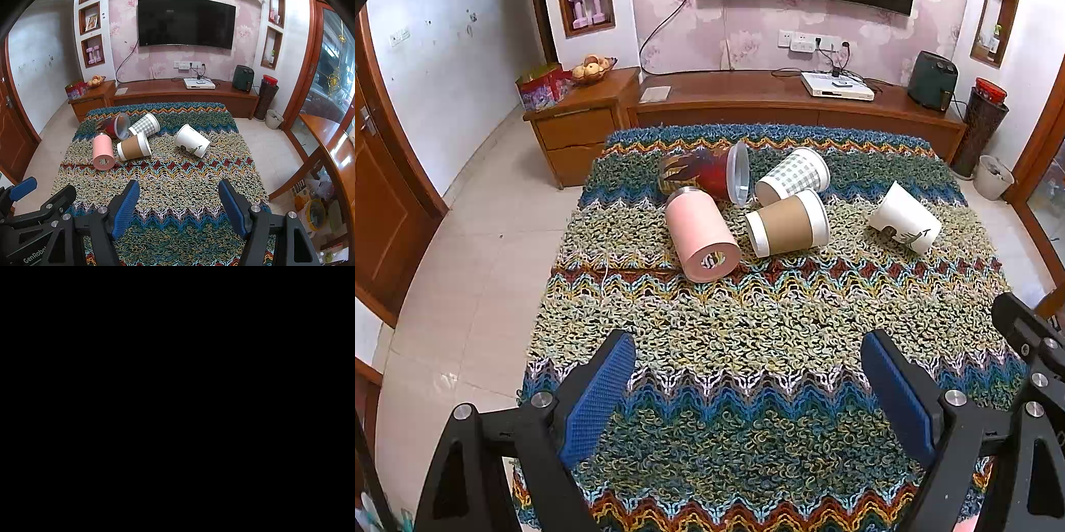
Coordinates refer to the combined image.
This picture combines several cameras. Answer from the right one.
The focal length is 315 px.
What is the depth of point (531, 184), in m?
1.46
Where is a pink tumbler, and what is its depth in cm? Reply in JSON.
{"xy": [701, 233], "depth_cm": 32.3}
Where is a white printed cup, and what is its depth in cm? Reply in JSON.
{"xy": [906, 218], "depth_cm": 35.5}
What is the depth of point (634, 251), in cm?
38.5
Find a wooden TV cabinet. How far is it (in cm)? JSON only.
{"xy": [795, 104], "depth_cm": 127.9}
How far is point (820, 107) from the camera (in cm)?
128.6
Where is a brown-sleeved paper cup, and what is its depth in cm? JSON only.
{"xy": [786, 224], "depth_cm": 34.2}
